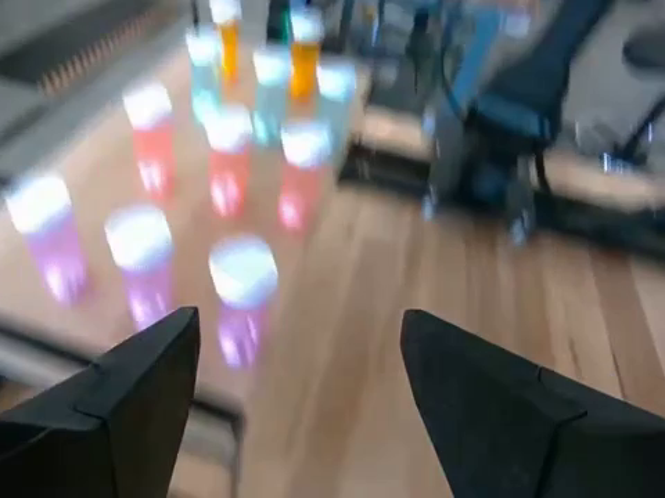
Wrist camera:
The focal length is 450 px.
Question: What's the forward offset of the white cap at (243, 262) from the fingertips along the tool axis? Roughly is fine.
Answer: ~8 centimetres

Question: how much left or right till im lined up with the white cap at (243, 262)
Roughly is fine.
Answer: Left by 2 centimetres

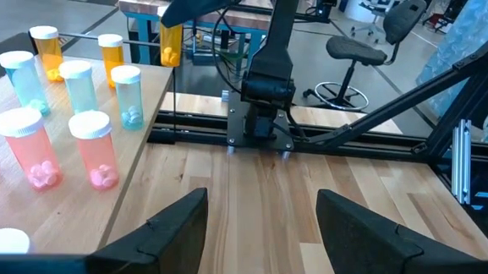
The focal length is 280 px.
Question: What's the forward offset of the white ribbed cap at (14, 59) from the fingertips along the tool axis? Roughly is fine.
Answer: ~17 centimetres

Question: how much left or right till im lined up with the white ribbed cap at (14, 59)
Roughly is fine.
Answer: Left by 23 centimetres

